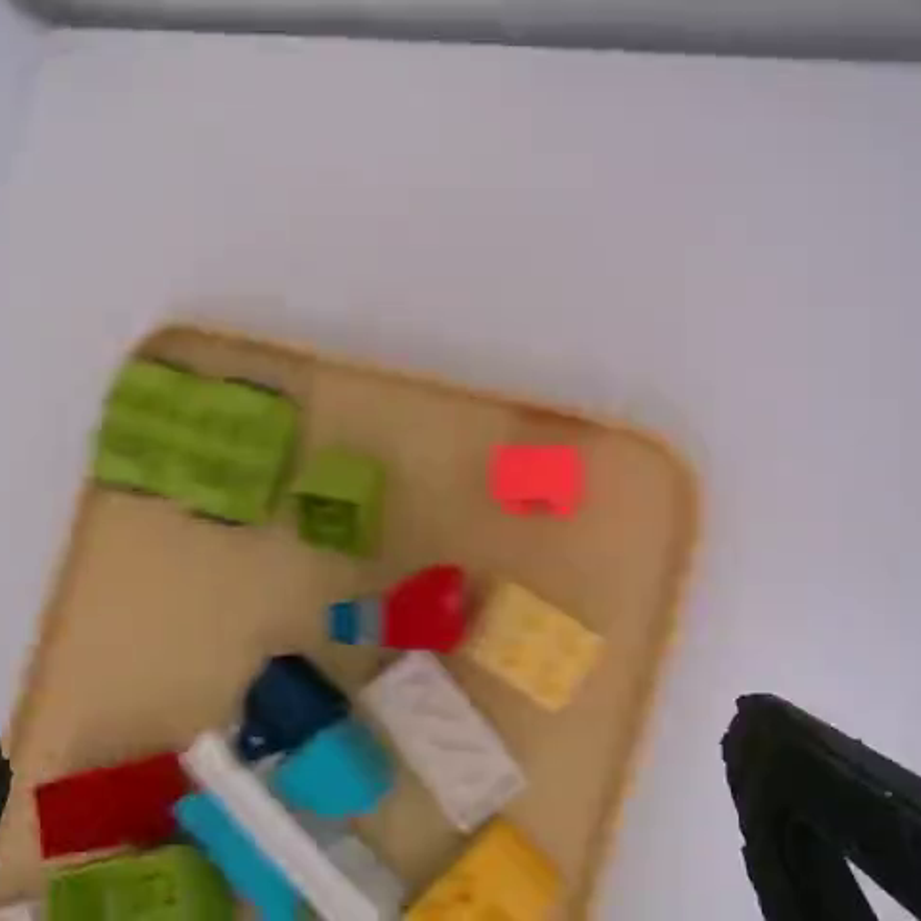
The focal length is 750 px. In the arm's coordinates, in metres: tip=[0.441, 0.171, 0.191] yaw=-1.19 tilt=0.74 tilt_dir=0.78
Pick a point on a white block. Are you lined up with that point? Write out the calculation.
White block: at (444, 737)
Where the gripper would land if lowered straight down: (544, 664)
Offset right in the picture ≈ -0.040 m
Offset up in the picture ≈ -0.028 m
Picture right, in the arm's axes = (cos(yaw), sin(yaw)) = (cos(-1.19), sin(-1.19)) = (0.372, -0.928)
Picture up, in the arm's axes = (-sin(yaw), cos(yaw)) = (0.928, 0.372)
Move = offset right × picture right + offset up × picture up = -0.040 × (0.372, -0.928) + (-0.028) × (0.928, 0.372) = (-0.041, 0.027) m
Target = tip + move = (0.441, 0.171) + (-0.041, 0.027) = (0.400, 0.198) m
Distance to move = √((-0.041)² + 0.027²) = 0.049 m
Lined up (within 0.02 m)? 0.049 ≥ 0.02, so no
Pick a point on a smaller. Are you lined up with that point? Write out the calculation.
Smaller: at (342, 503)
Where the gripper would land if lowered straight down: (544, 664)
Offset right in the picture ≈ -0.076 m
Offset up in the picture ≈ 0.064 m
Picture right, in the arm's axes = (cos(yaw), sin(yaw)) = (cos(-1.19), sin(-1.19)) = (0.372, -0.928)
Picture up, in the arm's axes = (-sin(yaw), cos(yaw)) = (0.928, 0.372)
Move = offset right × picture right + offset up × picture up = -0.076 × (0.372, -0.928) + 0.064 × (0.928, 0.372) = (0.031, 0.094) m
Target = tip + move = (0.441, 0.171) + (0.031, 0.094) = (0.472, 0.265) m
Distance to move = √(0.031² + 0.094²) = 0.099 m
Lined up (within 0.02 m)? 0.099 ≥ 0.02, so no
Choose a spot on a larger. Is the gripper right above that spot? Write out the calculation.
Larger: at (196, 442)
Where the gripper would land if lowered straight down: (544, 664)
Offset right in the picture ≈ -0.142 m
Offset up in the picture ≈ 0.094 m
Picture right, in the arm's axes = (cos(yaw), sin(yaw)) = (cos(-1.19), sin(-1.19)) = (0.372, -0.928)
Picture up, in the arm's axes = (-sin(yaw), cos(yaw)) = (0.928, 0.372)
Move = offset right × picture right + offset up × picture up = -0.142 × (0.372, -0.928) + 0.094 × (0.928, 0.372) = (0.034, 0.167) m
Target = tip + move = (0.441, 0.171) + (0.034, 0.167) = (0.475, 0.338) m
Distance to move = √(0.034² + 0.167²) = 0.170 m
Lined up (within 0.02 m)? 0.170 ≥ 0.02, so no
